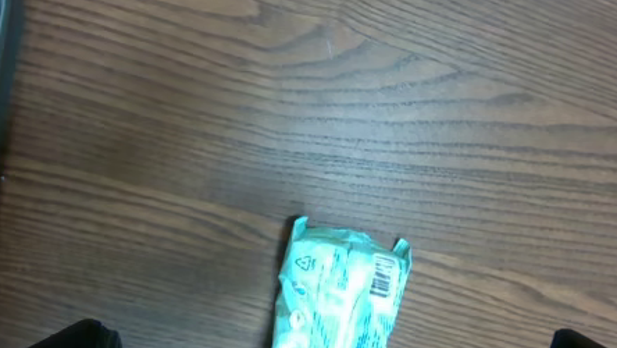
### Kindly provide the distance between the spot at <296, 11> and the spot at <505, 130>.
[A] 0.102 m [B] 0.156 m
B

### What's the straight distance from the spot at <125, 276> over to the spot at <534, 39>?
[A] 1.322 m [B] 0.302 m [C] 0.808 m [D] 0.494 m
B

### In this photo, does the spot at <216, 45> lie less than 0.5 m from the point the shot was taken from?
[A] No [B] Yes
B

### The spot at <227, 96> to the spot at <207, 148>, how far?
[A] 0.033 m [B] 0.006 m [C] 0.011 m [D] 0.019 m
A

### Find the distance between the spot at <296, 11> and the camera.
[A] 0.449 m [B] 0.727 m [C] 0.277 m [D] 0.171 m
C

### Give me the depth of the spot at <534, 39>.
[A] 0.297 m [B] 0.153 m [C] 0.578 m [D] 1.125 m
A

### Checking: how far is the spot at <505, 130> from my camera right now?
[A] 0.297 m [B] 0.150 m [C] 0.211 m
A

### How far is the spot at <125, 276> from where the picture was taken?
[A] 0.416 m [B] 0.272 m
B

